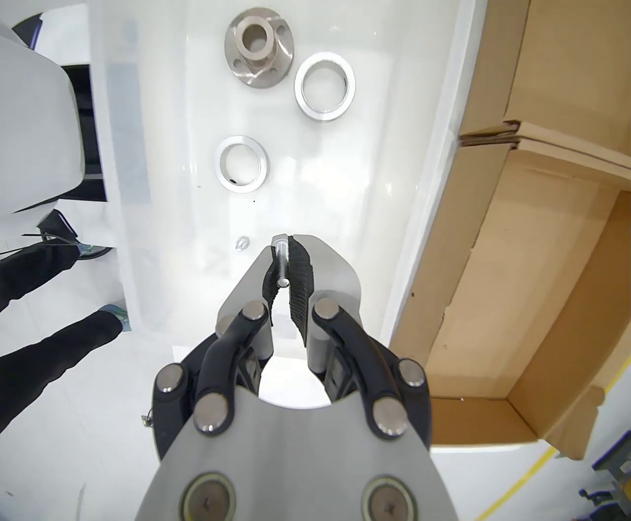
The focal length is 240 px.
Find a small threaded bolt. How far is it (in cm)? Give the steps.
Pixel: (279, 241)
Opposite edges: (279, 235), (281, 287)
Size in pixels = √((281 - 279)² + (287 - 235)²) = 52 px
True size ≈ 2.8 cm
Distance from the camera = focal length · true size / size in pixels = 240 · 2.8 / 52 = 12.9 cm
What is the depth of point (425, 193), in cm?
22.2
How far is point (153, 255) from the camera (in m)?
0.264
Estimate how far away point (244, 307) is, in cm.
8.7
